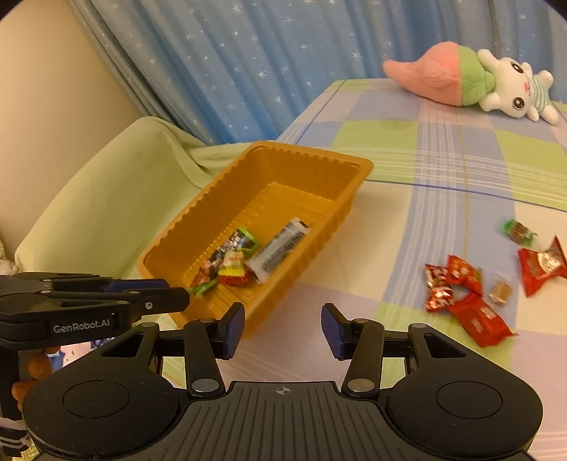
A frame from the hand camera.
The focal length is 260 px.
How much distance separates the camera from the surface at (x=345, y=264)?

292 millimetres

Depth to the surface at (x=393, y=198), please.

322 millimetres

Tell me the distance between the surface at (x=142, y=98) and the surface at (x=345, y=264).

1320 millimetres

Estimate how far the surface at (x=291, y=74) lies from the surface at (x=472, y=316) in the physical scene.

866 millimetres

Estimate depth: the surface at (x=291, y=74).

754 millimetres

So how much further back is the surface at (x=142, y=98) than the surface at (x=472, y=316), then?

864 millimetres

